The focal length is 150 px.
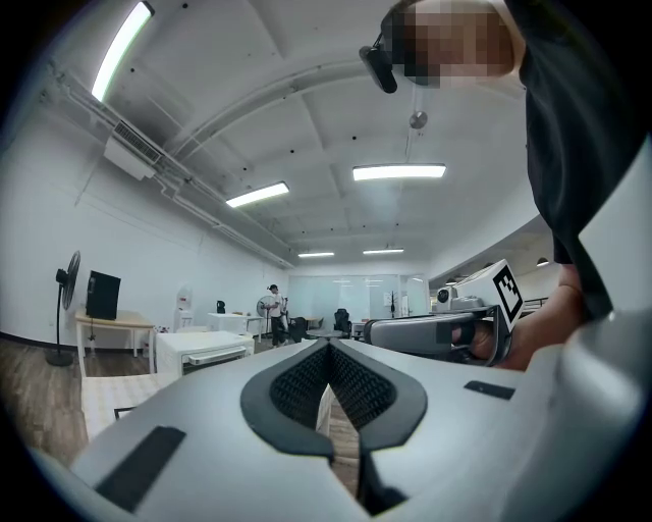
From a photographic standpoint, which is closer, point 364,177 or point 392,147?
point 364,177

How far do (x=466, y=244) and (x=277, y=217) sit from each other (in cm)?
538.8

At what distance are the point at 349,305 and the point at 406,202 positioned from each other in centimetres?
390.0

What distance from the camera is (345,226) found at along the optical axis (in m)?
4.961

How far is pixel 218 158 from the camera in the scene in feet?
7.125

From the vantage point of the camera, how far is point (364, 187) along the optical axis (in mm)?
3227

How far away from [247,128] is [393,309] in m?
6.101

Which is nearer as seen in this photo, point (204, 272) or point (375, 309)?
point (204, 272)

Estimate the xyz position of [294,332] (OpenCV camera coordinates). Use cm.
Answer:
(-46.4, 104.3, 217.4)

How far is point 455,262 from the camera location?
3.656m

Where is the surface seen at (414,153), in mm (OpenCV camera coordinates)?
(1555, -1944, 2156)

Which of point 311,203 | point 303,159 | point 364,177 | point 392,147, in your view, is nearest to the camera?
point 364,177

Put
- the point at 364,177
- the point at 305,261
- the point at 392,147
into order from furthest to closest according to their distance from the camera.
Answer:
1. the point at 305,261
2. the point at 392,147
3. the point at 364,177

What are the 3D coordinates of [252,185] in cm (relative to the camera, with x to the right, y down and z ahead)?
(-166.6, -177.7, 307.1)

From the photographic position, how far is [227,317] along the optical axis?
167.4 centimetres

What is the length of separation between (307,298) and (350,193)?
4.226m

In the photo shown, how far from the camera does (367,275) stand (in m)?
5.756

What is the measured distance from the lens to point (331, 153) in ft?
7.768

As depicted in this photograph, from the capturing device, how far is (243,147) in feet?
6.868

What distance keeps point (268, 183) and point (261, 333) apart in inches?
184.17

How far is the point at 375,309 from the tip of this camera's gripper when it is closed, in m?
5.685

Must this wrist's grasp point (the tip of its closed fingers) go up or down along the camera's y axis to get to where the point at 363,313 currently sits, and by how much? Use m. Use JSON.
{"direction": "down", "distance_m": 1.755}

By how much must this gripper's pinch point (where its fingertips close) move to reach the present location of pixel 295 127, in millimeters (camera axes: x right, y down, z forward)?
(-464, -2125, 1772)

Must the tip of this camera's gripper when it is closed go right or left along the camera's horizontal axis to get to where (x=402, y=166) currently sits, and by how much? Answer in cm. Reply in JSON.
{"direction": "right", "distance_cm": 91.7}

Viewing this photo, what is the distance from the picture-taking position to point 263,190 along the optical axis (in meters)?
2.102

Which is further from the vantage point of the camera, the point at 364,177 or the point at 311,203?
the point at 311,203

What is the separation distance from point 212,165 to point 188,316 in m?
2.997
